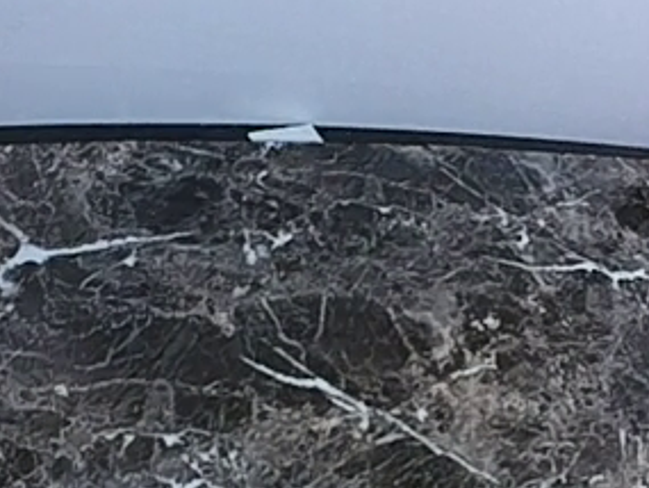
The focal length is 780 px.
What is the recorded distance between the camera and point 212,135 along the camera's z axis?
1.762 ft

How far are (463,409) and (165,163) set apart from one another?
0.247 metres

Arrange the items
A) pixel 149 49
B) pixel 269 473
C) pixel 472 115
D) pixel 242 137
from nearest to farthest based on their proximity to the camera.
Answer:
pixel 269 473
pixel 149 49
pixel 242 137
pixel 472 115

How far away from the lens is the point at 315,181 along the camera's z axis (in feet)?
1.807

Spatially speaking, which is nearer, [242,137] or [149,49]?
[149,49]

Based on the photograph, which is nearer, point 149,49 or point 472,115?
point 149,49

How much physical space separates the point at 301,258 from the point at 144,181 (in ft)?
0.364

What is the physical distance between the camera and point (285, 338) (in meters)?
0.450

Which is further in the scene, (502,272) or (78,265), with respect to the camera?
(502,272)

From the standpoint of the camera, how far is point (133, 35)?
0.475m

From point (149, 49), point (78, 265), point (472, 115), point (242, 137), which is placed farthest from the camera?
point (472, 115)

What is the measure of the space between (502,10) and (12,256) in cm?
40.7

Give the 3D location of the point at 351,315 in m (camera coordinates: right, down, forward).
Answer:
(0.017, 0.044, 0.483)

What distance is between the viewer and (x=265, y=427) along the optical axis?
0.407 meters

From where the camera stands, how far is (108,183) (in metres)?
0.469

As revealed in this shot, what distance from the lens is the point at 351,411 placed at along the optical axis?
1.435 ft

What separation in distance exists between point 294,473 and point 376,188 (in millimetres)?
247

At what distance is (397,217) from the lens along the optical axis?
0.564 meters

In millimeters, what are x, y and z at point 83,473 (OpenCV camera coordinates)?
(-115, 106, 347)

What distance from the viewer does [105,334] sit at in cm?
40.2

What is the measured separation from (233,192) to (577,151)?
0.401 meters

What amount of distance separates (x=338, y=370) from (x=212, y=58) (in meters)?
0.226

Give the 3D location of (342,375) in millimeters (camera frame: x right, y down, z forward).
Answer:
(11, 76, 451)
